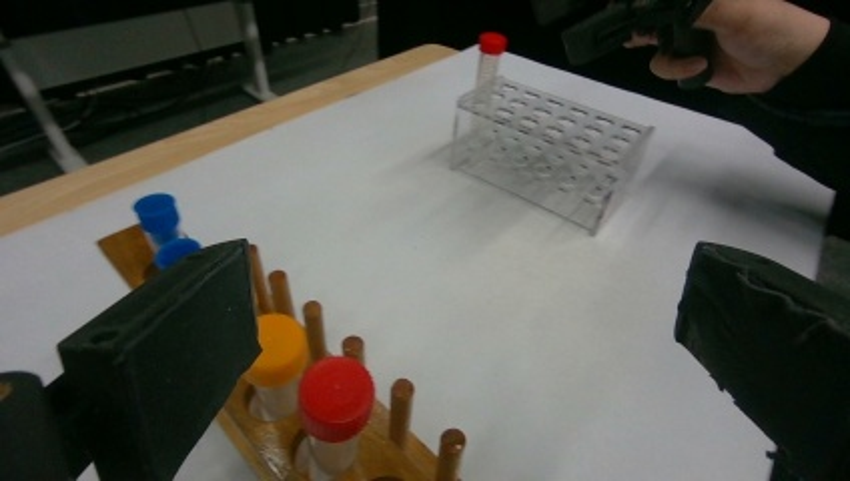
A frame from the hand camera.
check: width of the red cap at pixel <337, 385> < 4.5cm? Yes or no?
yes

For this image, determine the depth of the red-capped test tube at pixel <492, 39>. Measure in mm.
Maybe 354mm.

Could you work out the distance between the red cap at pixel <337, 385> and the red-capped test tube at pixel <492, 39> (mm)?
Roughly 322mm in a straight line.

